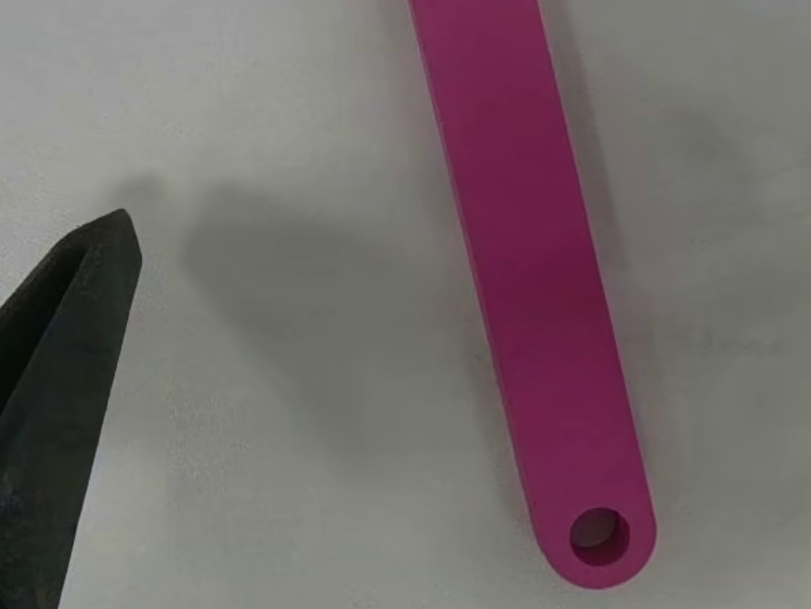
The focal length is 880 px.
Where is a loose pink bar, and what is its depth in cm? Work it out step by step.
Location: (511, 187)
Edge pixels: (455, 196), (576, 167)
Apparent span = sqrt((576 - 455)^2 + (196 - 167)^2) = 124 px
Physical span: about 1.8 cm
Depth = focal length * physical span / apparent span = 880 * 1.8 / 124 = 12.8 cm
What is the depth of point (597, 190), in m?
0.137
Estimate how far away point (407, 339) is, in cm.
13.8
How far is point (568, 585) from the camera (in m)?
0.140
